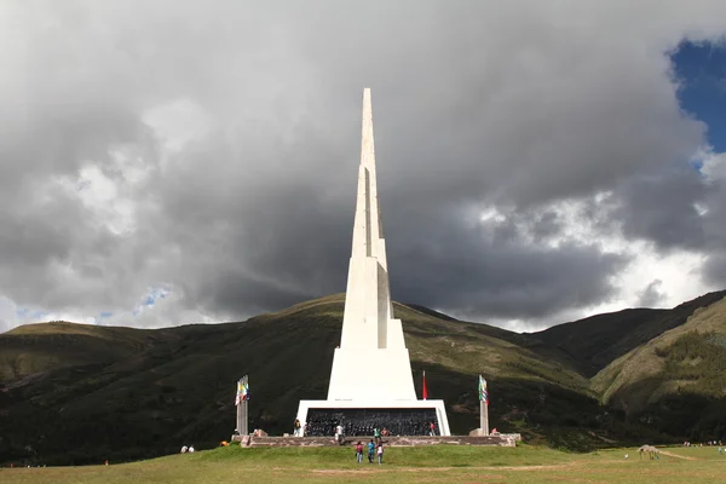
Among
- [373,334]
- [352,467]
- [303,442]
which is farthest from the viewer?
[373,334]

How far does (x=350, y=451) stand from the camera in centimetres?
3250

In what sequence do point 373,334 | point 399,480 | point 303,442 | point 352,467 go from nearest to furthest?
point 399,480 < point 352,467 < point 303,442 < point 373,334

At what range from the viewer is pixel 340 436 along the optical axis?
3425 centimetres

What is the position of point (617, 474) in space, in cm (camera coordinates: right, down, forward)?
(945, 865, 2558)

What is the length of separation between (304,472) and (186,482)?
514cm

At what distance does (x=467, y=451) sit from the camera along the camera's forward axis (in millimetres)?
32312

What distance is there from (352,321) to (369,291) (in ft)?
7.10

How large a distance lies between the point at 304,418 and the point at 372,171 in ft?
55.7

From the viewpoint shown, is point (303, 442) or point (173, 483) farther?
point (303, 442)

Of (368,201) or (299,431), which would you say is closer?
(299,431)

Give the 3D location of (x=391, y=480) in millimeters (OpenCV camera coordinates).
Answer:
(948, 7966, 22969)

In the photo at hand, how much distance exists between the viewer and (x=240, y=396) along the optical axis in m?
37.6

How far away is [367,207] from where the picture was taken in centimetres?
4538

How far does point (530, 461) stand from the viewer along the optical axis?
3130cm

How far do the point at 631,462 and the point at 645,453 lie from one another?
9.08m

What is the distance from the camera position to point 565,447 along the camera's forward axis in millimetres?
70375

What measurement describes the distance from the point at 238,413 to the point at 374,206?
1578 centimetres

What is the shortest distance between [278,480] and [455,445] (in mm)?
12160

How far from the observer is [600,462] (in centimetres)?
3200

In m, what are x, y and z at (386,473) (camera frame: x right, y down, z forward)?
(0.89, 8.72, 25.92)

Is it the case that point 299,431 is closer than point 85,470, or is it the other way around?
point 85,470

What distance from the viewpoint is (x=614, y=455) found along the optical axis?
134 feet
